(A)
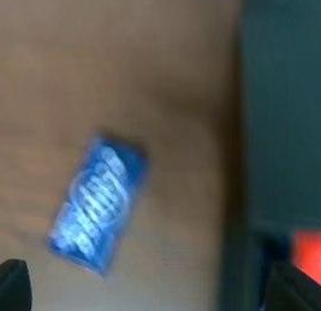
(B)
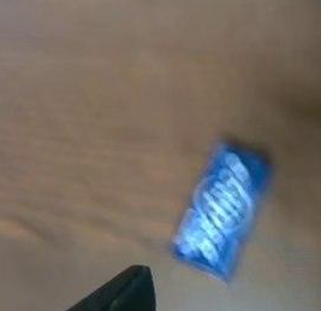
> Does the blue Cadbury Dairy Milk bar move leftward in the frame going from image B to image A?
yes
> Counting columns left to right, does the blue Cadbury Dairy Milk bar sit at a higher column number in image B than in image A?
yes
